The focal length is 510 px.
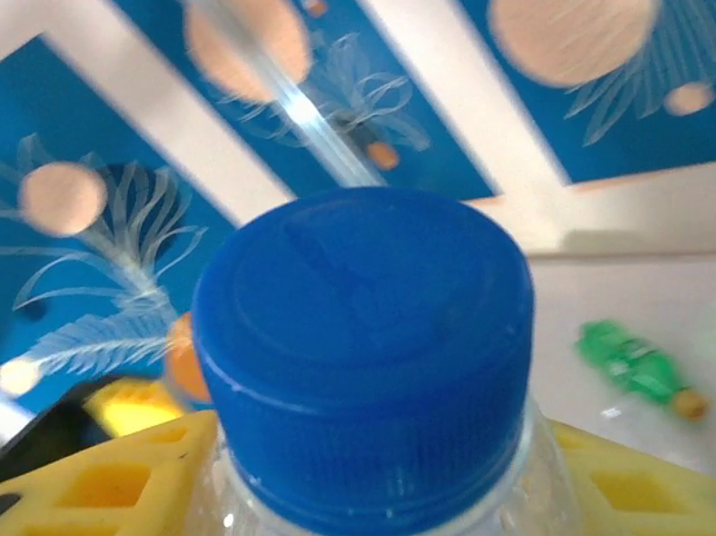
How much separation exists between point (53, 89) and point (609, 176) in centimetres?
77.9

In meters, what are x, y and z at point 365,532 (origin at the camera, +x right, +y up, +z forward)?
(0.001, -0.036, 0.069)

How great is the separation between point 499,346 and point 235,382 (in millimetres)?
33

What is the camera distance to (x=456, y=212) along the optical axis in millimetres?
84

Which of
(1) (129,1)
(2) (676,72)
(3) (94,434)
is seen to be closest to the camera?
(3) (94,434)

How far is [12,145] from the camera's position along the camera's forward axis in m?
0.697

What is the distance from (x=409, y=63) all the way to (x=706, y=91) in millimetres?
369

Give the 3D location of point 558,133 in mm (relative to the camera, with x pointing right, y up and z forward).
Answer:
(263, 176, 655)

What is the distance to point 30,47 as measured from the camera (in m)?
0.702

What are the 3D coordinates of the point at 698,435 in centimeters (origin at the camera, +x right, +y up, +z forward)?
(33.9, -16.7, 49.7)

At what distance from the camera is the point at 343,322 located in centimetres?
6.9

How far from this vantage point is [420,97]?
75.4 centimetres

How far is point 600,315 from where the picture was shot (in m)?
0.683

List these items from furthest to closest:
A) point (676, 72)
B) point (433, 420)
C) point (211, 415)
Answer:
point (676, 72)
point (211, 415)
point (433, 420)

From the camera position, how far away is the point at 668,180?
61.1 centimetres

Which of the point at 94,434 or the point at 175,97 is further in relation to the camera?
the point at 175,97

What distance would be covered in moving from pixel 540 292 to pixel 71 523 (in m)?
0.801

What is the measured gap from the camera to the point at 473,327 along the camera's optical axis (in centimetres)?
6.6

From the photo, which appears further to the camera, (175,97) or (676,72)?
(175,97)

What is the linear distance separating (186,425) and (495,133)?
0.710 metres

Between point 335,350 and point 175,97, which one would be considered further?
point 175,97

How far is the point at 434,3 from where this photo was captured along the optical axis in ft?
2.007

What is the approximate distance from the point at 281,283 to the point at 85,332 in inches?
30.84
